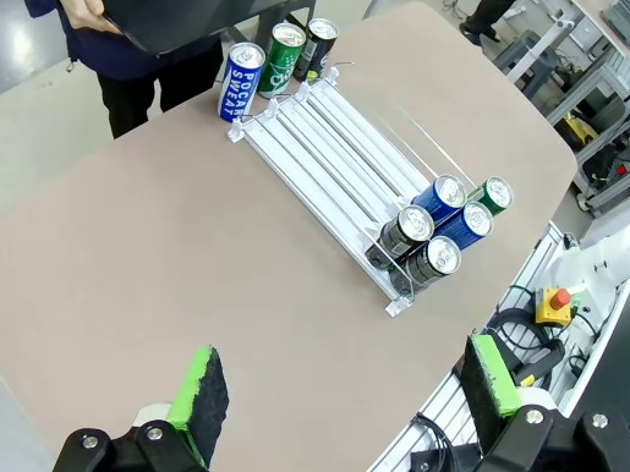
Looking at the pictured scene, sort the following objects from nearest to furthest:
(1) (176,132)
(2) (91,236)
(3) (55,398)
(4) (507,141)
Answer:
(3) (55,398) < (2) (91,236) < (1) (176,132) < (4) (507,141)

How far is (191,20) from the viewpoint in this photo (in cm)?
62.7

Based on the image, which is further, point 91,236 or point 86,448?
point 91,236

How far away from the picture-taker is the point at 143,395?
496 mm

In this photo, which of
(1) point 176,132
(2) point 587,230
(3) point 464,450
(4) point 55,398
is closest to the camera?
(4) point 55,398

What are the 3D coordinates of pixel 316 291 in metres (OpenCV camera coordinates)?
(0.002, 0.079, 0.623)

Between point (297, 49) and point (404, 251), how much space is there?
1.115 ft

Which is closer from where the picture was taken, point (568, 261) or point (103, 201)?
point (103, 201)

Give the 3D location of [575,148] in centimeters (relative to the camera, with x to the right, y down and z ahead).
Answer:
(154.5, -51.1, 227.5)

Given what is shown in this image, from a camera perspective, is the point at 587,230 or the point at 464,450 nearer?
the point at 464,450

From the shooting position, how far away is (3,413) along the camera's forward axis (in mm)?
1074

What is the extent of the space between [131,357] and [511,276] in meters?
0.642

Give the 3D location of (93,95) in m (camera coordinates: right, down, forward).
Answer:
(-0.913, -0.576, 1.607)

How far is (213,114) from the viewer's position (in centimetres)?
68.1

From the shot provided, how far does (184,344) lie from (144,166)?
264mm

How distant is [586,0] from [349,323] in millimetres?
2057

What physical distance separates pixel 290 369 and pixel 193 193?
282 mm

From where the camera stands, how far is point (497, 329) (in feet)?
2.844

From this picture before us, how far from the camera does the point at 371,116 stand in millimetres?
785

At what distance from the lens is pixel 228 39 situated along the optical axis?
1.918 metres

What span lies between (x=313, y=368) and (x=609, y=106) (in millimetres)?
2633

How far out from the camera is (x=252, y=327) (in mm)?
575

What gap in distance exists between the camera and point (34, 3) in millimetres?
552
